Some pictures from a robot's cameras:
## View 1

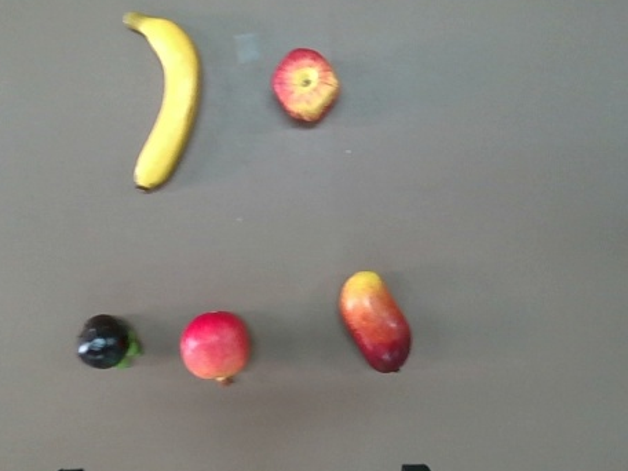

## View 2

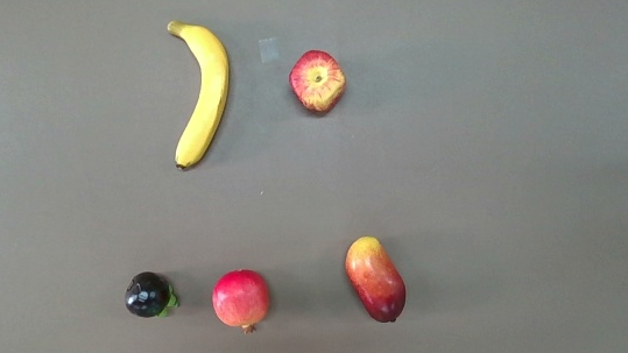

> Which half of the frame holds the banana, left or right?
Left.
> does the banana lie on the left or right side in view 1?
Left.
